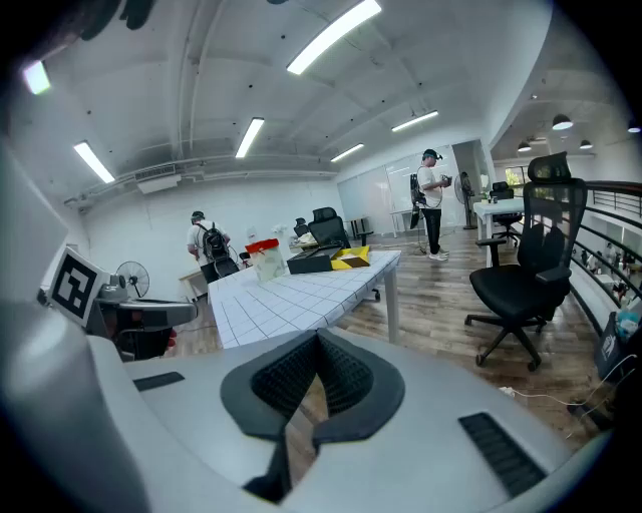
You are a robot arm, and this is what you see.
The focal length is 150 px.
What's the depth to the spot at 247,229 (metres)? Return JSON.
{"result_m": 3.95}

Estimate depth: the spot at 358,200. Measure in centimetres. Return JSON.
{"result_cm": 545}

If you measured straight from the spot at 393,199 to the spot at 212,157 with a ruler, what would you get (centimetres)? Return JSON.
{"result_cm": 512}

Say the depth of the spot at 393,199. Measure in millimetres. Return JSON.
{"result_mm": 4480}

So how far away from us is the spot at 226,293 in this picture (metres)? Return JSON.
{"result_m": 0.78}

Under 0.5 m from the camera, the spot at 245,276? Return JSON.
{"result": false}

